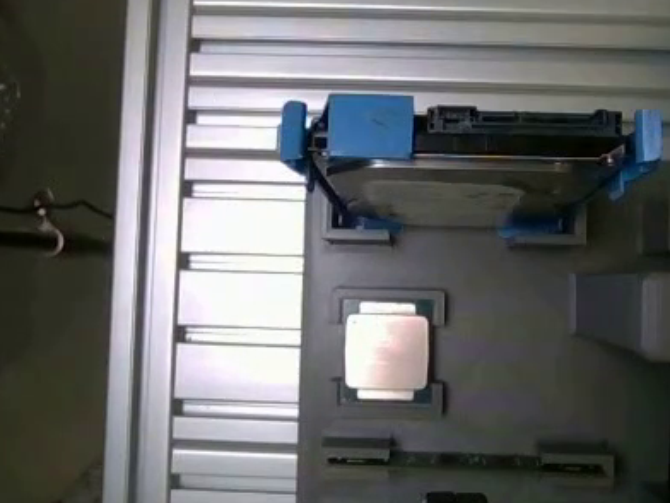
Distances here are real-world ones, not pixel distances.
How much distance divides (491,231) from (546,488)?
0.136m

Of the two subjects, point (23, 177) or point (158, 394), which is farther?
point (23, 177)

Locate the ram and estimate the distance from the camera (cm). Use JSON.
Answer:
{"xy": [469, 469], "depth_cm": 34.2}

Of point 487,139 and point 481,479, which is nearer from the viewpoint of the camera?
point 487,139

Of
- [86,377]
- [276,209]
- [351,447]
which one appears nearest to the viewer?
[351,447]

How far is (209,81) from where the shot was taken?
0.383 meters

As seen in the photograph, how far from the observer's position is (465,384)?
34.5 centimetres

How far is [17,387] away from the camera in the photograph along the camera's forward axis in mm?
1245

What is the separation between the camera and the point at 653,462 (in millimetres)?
330

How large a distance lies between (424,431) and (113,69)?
3.647ft

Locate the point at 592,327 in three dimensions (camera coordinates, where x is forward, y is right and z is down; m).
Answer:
(0.306, 0.121, 0.036)

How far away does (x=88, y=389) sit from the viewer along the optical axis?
4.005 ft

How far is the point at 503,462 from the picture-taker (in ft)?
1.113

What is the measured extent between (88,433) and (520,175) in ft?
3.823

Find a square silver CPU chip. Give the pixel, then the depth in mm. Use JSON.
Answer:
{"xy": [388, 348], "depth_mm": 338}

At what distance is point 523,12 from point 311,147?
20.9 cm

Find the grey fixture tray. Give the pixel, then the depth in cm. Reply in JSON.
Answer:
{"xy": [634, 399], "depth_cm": 33.3}

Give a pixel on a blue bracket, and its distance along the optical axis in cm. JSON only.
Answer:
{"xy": [373, 127], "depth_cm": 20.5}

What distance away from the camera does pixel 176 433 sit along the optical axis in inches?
14.69

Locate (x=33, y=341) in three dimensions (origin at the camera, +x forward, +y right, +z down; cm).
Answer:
(124.4, -53.1, 15.9)

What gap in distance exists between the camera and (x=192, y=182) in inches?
15.04
